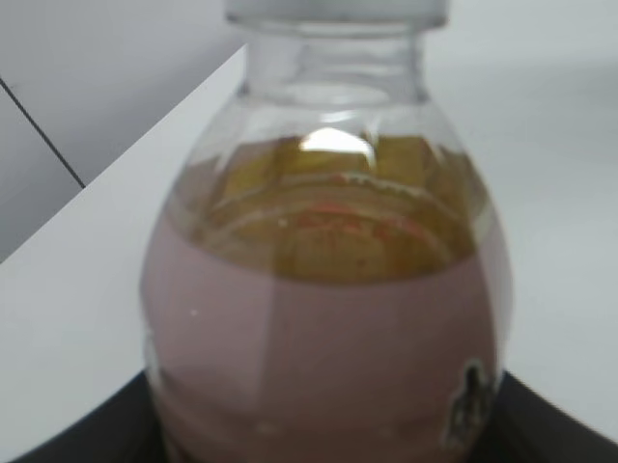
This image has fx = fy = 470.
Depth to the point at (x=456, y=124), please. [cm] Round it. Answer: I'd say 37 centimetres.
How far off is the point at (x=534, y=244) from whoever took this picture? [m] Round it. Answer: About 0.27 metres.
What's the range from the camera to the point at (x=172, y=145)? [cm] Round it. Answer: It's 50 centimetres away.
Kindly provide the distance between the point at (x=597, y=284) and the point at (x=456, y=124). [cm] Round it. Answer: Close to 17 centimetres.
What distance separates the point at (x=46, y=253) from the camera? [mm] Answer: Estimated at 418 millimetres.
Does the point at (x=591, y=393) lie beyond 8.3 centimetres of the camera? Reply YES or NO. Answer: YES
